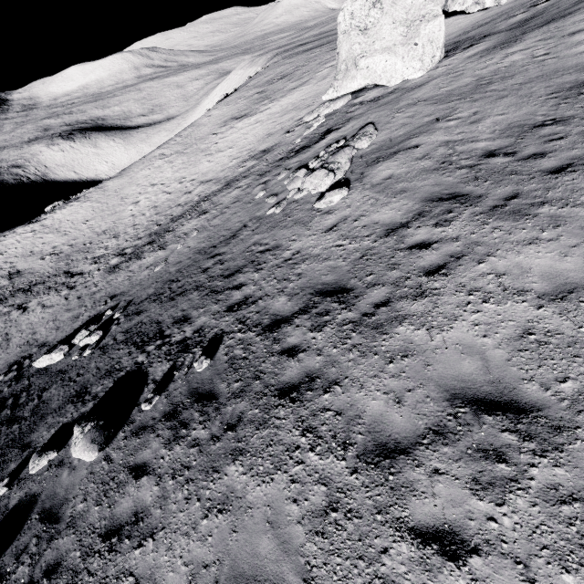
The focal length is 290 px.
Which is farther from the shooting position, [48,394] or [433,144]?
[48,394]

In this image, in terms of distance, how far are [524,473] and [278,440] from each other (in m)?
3.59

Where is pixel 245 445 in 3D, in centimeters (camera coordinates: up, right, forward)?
(-293, -88, 556)

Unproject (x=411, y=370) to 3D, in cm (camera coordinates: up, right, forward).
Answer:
(-139, 213, 520)

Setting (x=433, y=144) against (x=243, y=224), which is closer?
(x=433, y=144)

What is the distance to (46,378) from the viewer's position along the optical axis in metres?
12.9

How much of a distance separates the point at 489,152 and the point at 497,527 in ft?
31.4

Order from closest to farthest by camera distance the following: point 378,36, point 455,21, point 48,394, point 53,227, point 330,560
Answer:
point 330,560 → point 48,394 → point 378,36 → point 455,21 → point 53,227

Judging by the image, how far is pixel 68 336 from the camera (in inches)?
625

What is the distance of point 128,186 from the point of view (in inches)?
1458

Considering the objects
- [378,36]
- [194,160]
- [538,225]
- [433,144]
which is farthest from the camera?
[194,160]

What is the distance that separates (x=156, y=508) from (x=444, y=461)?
16.9 feet

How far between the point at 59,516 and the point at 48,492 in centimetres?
117

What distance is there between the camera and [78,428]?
26.6 feet

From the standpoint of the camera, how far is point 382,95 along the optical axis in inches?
696

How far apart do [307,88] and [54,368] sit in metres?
31.7

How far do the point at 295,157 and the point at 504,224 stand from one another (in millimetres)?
14307

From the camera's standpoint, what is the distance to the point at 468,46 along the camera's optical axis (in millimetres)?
16797

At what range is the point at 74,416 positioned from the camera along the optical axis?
30.4ft

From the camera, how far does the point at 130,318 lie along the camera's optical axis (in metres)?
13.3

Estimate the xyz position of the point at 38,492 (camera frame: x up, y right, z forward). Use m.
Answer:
(-5.04, -6.38, 7.35)

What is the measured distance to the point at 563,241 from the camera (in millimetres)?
5625
